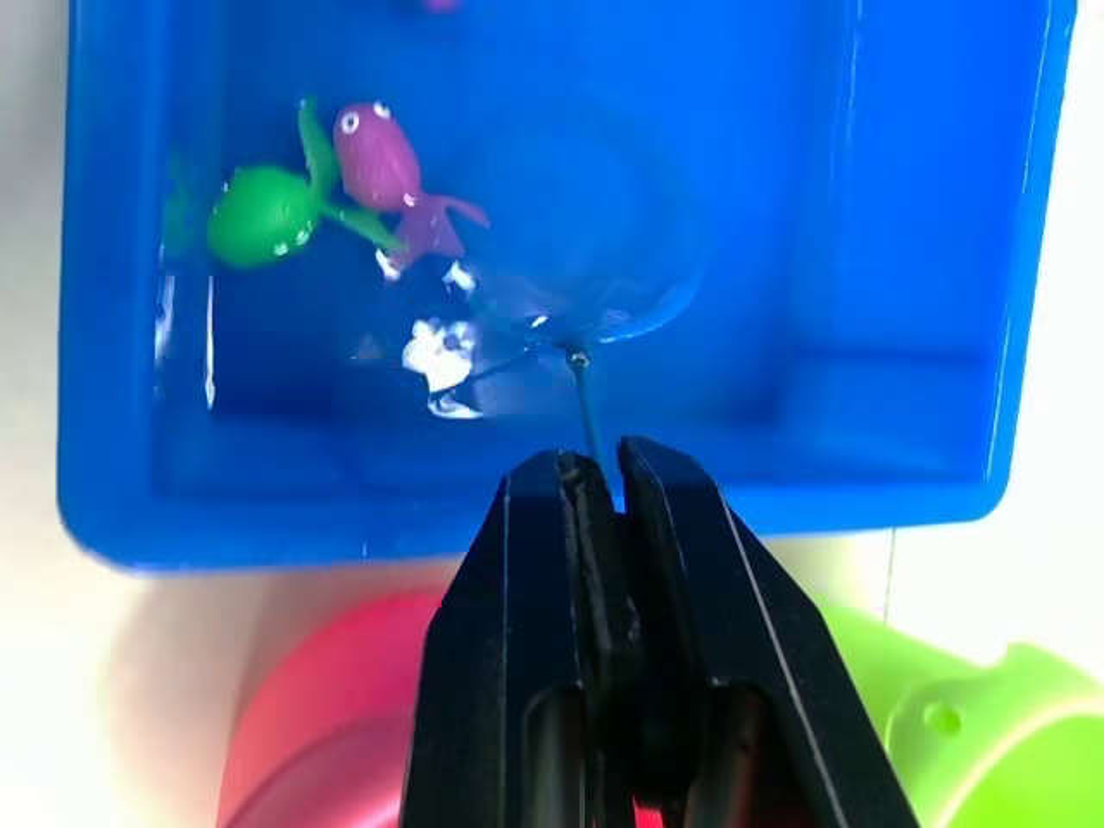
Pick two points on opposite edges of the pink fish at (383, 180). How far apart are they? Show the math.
True size: about 4.1 cm
Edge pixels: (335, 129), (455, 257)
Apparent size = sqrt((455 - 335)^2 + (257 - 129)^2) = 175 px
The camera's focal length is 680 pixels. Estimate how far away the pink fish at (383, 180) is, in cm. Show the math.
Distance = focal length * true size / apparent size = 680 * 4.1 / 175 = 15.9 cm
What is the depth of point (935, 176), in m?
0.189
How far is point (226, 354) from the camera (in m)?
0.156
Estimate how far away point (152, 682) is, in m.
0.175
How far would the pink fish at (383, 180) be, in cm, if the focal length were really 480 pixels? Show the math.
Distance = focal length * true size / apparent size = 480 * 4.1 / 175 = 11.2 cm
